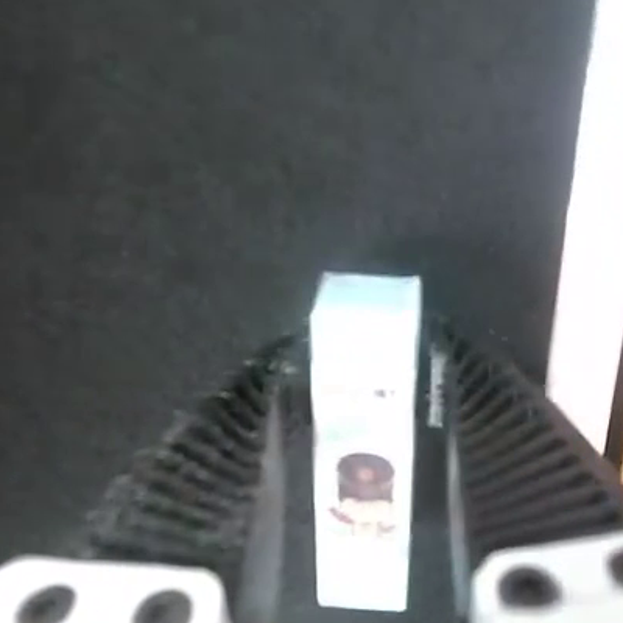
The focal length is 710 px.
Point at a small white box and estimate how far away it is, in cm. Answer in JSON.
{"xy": [366, 315], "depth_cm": 11.0}
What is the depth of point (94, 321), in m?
0.13
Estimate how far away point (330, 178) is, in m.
0.12
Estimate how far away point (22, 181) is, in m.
0.12
